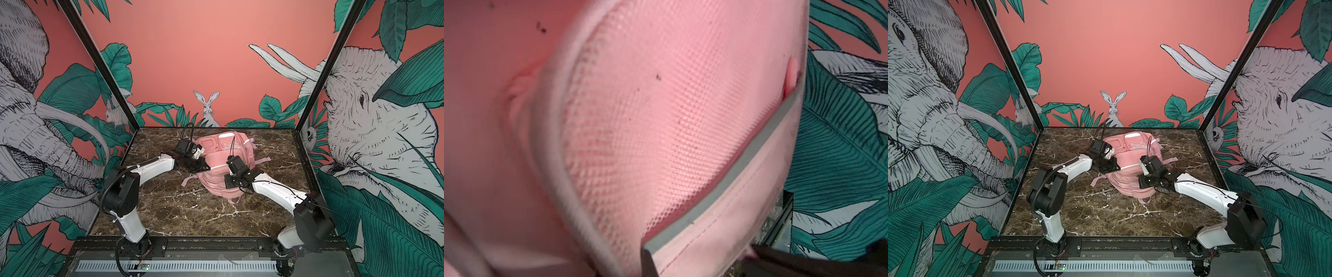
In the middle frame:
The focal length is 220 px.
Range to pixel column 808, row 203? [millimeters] 696
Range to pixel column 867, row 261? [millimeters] 181
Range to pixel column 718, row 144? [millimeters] 121
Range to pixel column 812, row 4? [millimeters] 568
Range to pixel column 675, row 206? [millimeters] 111
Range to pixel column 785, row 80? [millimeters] 183
